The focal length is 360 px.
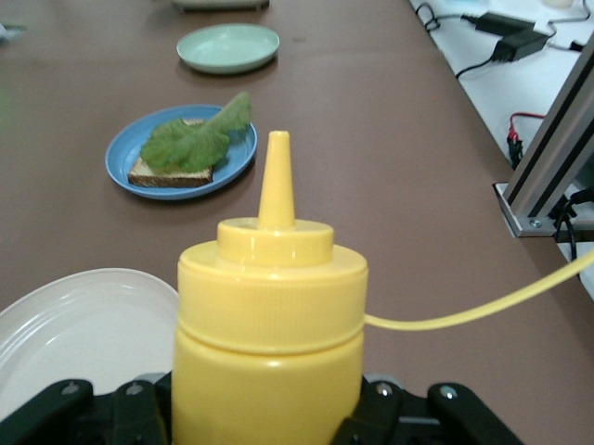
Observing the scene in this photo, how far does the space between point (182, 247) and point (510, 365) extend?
13.12 inches

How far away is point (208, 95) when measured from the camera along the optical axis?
617 millimetres

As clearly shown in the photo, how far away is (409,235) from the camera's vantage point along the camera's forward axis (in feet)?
1.31

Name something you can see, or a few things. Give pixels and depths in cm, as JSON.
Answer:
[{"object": "upright yellow squeeze bottle", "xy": [270, 324], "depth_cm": 9.4}]

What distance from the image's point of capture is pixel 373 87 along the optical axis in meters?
0.63

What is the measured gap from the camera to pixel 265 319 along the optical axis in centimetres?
9.4

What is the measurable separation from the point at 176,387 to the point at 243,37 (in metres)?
0.78

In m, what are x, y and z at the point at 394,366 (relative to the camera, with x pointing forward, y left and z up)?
(0.303, -0.081, -0.121)

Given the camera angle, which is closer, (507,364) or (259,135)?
(507,364)

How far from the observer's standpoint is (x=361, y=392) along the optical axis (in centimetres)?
11.1

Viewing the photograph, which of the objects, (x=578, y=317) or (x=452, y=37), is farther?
(x=452, y=37)

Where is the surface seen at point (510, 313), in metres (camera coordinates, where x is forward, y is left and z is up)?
(0.334, -0.198, -0.084)

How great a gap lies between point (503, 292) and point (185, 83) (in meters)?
0.59

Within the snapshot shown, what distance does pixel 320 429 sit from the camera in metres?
0.10

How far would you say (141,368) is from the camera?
29.7 cm

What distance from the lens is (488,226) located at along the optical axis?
40.7 centimetres

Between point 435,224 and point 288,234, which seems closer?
point 288,234

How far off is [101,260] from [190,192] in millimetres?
119
